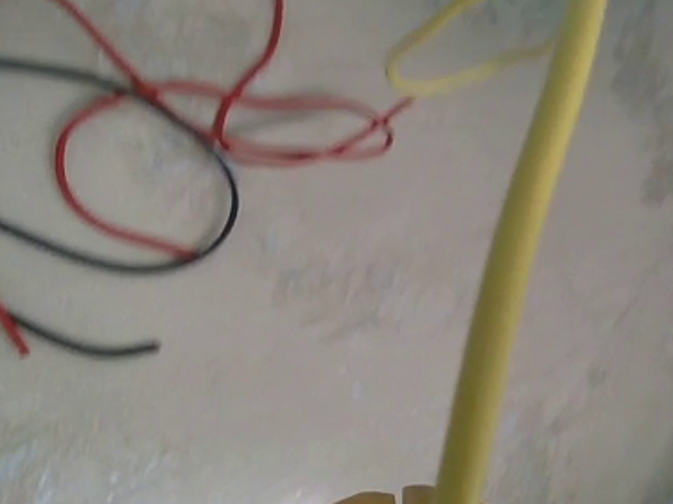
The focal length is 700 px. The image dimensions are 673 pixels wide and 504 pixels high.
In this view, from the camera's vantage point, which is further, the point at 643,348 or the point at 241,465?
the point at 643,348

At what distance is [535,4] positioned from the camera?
462 millimetres

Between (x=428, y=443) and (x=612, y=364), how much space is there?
184 millimetres

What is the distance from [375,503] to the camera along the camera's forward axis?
85mm

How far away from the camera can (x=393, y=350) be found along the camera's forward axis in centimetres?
37.0

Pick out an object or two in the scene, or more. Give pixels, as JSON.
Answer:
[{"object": "yellow cable", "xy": [512, 286]}]

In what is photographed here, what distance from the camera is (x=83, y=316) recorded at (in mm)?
279

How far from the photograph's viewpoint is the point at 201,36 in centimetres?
31.8

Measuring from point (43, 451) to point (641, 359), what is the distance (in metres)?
0.42

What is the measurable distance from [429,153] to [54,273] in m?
0.21

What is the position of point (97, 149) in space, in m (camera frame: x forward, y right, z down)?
(0.287, -0.095, -0.041)

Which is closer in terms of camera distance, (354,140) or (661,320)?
(354,140)

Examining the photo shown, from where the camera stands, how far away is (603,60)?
0.51 metres

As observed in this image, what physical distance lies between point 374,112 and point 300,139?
0.05 m

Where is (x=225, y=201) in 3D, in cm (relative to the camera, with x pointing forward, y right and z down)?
(31.8, -4.9, -2.2)

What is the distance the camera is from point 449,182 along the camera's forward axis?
402 mm

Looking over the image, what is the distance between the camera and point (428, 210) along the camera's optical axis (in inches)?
15.40

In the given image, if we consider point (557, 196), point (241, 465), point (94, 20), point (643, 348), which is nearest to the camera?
point (94, 20)
